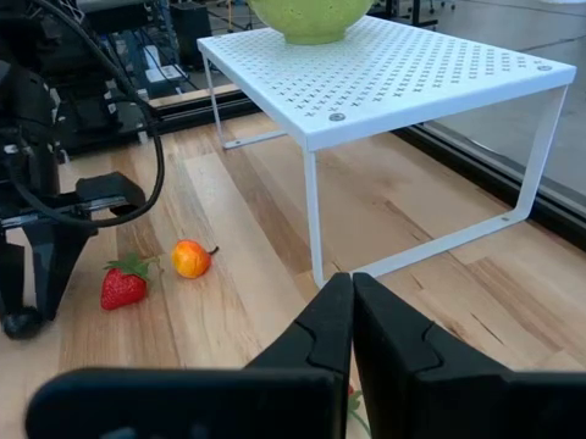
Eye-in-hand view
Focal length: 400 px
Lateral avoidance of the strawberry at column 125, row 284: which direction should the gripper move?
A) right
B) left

A

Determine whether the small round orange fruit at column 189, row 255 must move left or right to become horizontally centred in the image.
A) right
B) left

A

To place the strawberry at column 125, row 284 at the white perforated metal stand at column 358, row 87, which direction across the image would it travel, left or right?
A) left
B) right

B

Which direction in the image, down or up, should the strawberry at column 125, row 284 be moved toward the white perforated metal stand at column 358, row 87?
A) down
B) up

B

